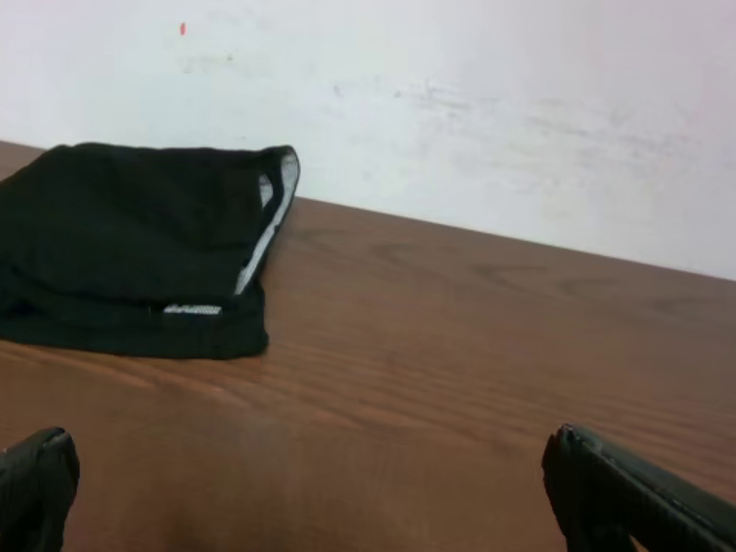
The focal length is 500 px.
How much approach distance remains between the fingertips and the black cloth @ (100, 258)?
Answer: 25.7 centimeters
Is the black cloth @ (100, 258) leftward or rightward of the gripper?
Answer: left
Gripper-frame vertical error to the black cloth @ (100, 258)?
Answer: 7.4 centimeters down
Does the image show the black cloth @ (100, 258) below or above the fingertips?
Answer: above
